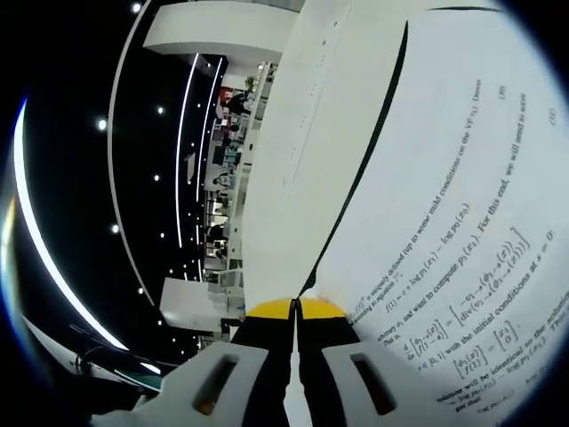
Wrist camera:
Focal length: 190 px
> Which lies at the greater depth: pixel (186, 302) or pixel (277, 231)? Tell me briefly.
Pixel (186, 302) is the more distant one.
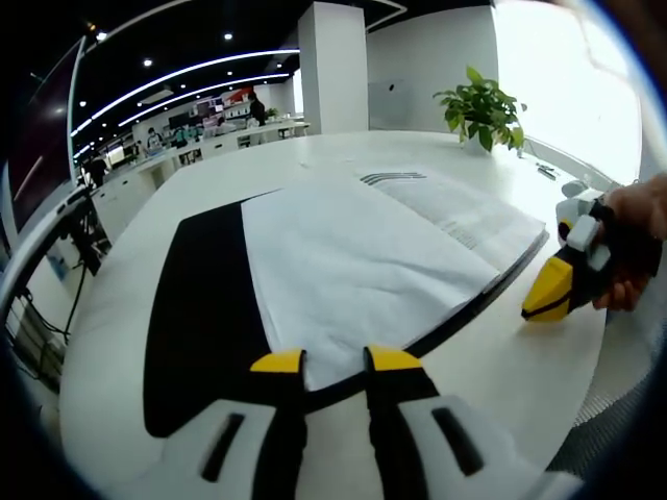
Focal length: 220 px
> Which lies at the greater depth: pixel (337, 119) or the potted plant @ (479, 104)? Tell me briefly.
Pixel (337, 119) is the more distant one.
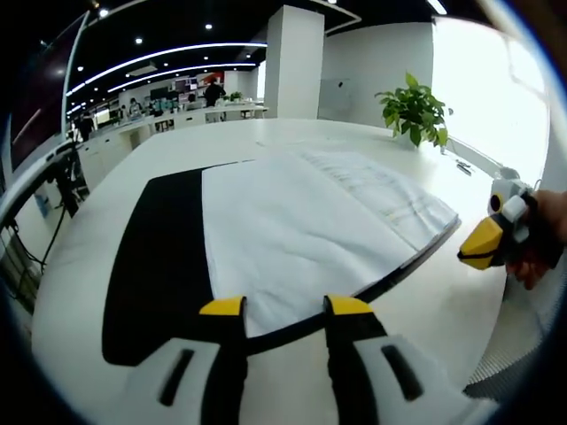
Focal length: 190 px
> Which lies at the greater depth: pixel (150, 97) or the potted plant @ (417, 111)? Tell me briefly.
Pixel (150, 97) is the more distant one.
